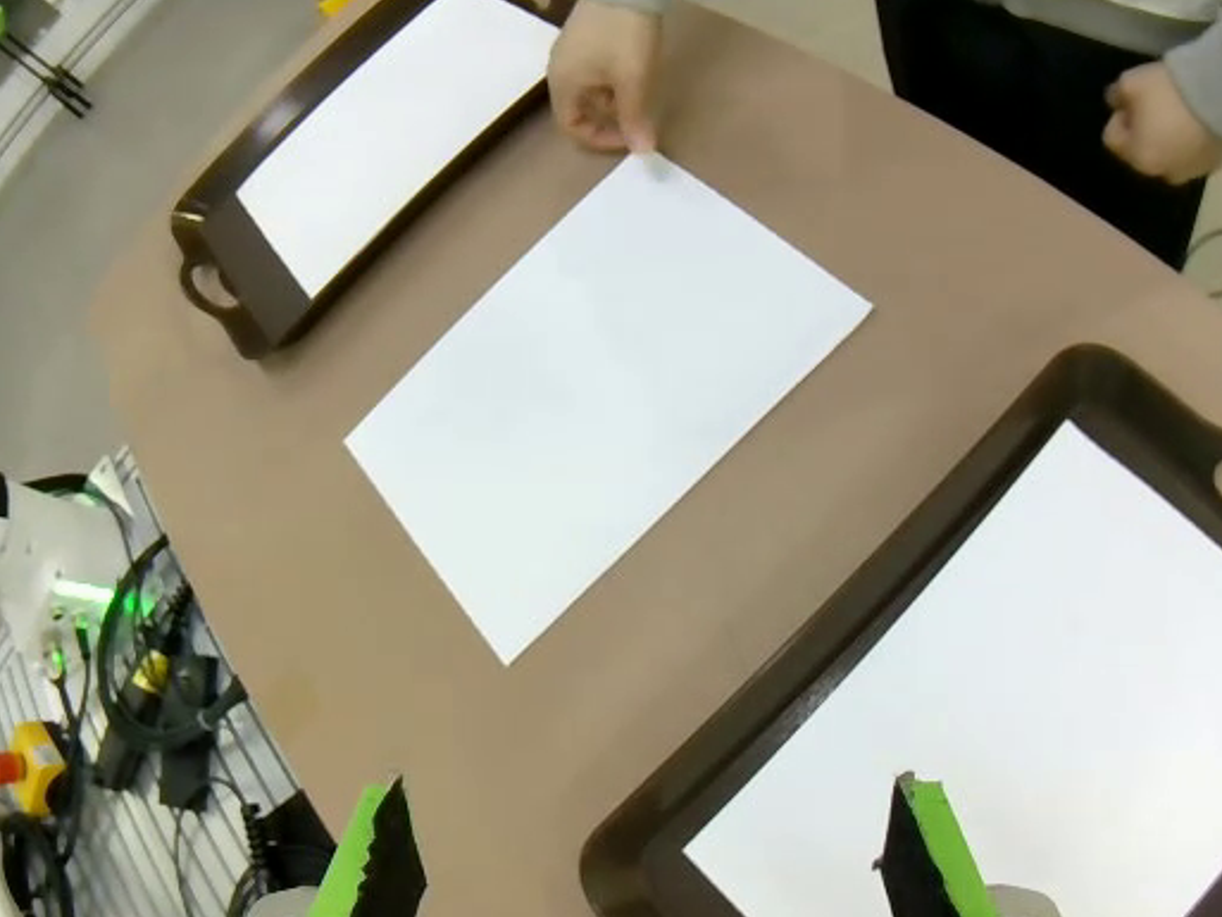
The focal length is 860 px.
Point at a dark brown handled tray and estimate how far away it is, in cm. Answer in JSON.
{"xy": [232, 277], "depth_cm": 66.5}
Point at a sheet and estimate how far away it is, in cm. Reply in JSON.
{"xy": [353, 163], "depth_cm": 65.0}
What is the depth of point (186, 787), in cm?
70.1
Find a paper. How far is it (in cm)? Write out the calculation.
Position in the image: (661, 317)
Endpoints: (423, 551), (759, 224)
Size in pixels = √((759 − 423)² + (551 − 224)²) = 469 px
True size ≈ 29.4 cm
Depth = focal length × true size ÷ size in pixels = 860 × 29.4 ÷ 469 = 53.9 cm
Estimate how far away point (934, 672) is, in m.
0.404
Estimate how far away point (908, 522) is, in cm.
40.3
